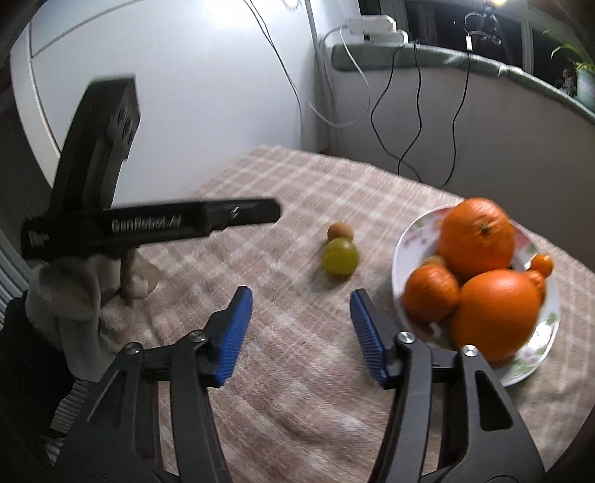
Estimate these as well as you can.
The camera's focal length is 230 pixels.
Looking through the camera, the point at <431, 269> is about 134 mm away.
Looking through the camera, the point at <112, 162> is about 103 mm away.
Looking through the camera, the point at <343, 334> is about 170 mm away.
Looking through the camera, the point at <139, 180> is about 319 mm away.
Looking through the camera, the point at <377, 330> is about 78 mm away.
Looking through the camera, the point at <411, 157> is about 510 mm away.
